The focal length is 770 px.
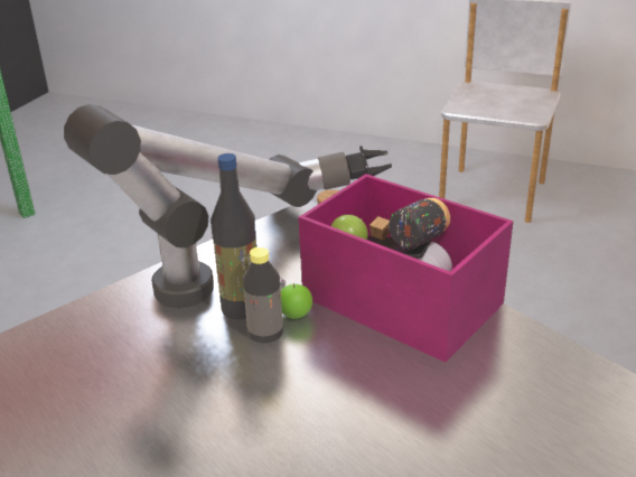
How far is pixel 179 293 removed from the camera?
1388 millimetres

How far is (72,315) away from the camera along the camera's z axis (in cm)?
139.4

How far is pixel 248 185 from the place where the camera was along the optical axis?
1.526 m

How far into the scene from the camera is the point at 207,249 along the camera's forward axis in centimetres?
157.4

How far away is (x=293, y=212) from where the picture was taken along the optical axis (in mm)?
1694

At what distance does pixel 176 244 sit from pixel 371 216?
388mm

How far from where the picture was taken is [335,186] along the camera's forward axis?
1671 millimetres

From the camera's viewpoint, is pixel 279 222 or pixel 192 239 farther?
pixel 279 222

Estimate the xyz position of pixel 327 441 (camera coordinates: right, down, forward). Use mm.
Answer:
(13, 293, 1123)

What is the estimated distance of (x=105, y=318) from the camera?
138.3cm

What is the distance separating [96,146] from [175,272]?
1.043 feet

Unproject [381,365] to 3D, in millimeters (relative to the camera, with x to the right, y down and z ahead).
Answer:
(102, 205, 1261)

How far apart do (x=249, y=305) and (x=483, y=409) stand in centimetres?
40.4

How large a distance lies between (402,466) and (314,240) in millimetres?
421

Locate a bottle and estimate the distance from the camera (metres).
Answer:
[232, 239], 1.284 metres

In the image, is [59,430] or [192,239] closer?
[59,430]

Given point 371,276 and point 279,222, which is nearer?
point 371,276

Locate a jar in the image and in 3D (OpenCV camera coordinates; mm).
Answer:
[419, 223], at (167, -25, 1290)

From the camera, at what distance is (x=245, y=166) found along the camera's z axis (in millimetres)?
1488
